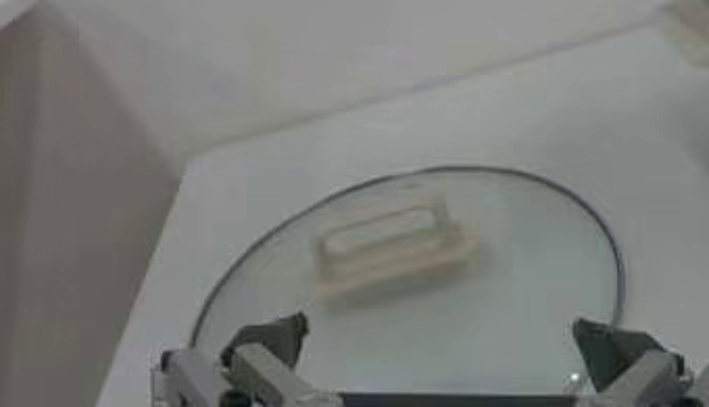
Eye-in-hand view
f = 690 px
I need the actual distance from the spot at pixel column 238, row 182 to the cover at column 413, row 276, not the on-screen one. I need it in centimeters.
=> 25 cm
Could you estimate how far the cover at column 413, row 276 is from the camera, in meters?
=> 0.46 m
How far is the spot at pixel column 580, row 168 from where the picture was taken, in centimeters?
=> 51 cm
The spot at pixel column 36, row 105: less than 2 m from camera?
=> Yes
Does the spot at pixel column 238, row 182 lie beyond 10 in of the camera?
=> Yes
